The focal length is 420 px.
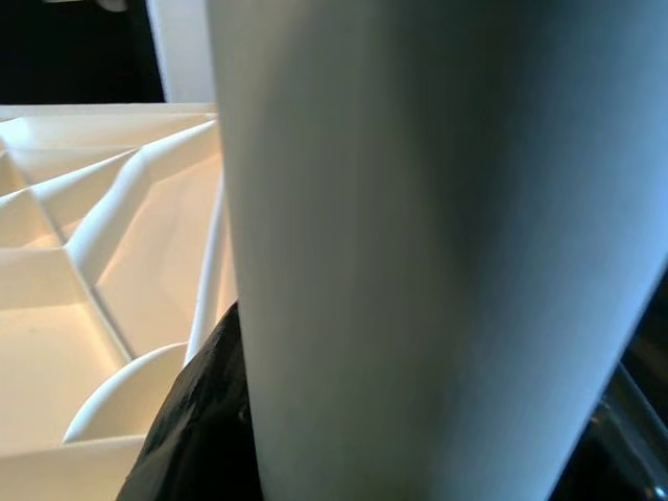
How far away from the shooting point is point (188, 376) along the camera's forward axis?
65mm

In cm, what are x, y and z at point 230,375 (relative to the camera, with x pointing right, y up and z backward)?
(-1.6, -2.0, -6.5)

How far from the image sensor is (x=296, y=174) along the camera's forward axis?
0.05 metres

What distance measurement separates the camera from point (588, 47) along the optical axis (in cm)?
4.0

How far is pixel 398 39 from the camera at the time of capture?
0.04 m

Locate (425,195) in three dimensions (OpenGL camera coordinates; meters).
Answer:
(0.010, 0.006, -0.046)

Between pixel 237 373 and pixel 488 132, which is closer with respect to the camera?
pixel 488 132

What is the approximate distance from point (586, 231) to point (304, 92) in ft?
0.12

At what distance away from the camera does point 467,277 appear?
5.0 cm

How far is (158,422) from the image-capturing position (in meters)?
0.06

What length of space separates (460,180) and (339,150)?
0.01 meters

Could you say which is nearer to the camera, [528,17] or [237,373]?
[528,17]

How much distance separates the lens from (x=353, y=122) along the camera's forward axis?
0.05 metres

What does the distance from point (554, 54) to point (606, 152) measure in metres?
0.01

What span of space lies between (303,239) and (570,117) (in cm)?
3.3

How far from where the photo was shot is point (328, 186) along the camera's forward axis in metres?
0.05

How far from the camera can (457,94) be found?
0.138 ft

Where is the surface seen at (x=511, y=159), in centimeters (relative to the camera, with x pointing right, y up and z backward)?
(1.9, 0.9, -4.4)

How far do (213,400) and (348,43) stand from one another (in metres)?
0.05

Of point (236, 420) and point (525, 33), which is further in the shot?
point (236, 420)
